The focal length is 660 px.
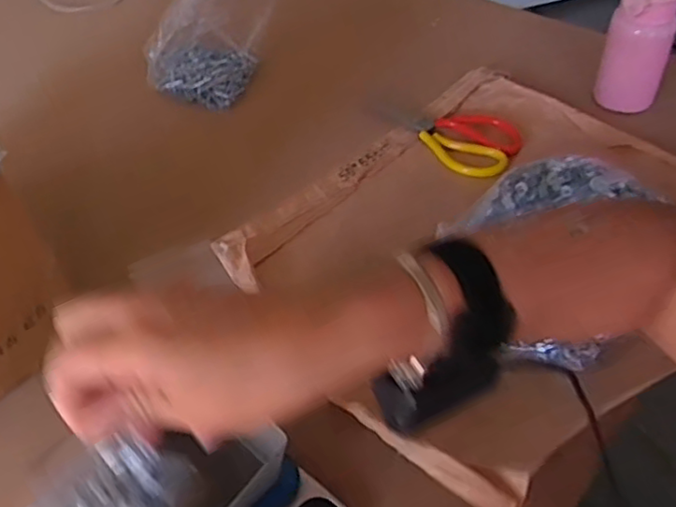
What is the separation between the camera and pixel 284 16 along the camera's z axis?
99.0 centimetres

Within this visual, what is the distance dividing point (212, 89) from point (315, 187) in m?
0.251

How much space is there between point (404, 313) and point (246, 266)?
43.6 cm

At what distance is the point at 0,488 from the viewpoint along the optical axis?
1.771 ft

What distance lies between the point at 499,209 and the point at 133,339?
531mm

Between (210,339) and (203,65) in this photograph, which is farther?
(203,65)

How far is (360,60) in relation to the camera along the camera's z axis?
1014 mm

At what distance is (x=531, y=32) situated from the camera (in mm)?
1004

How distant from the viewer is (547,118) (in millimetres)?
875

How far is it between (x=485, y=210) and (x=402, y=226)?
10.1cm

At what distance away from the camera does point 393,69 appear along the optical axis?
1.005 meters

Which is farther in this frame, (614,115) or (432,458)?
(614,115)

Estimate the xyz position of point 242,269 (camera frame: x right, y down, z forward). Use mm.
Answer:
(-104, 18, 718)

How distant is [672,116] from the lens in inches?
36.70

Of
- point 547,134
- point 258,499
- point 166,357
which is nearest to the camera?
point 166,357

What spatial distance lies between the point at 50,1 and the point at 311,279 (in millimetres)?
795

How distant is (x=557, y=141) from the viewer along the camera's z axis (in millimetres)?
877

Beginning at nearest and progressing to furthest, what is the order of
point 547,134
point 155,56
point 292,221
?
1. point 292,221
2. point 547,134
3. point 155,56

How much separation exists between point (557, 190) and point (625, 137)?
0.542 feet

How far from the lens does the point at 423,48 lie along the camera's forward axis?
3.359 feet

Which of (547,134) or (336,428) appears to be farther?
(547,134)

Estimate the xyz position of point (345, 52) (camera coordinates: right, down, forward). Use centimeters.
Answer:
(1.2, -31.1, 101.7)

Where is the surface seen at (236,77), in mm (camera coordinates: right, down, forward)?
(-148, -255, 952)
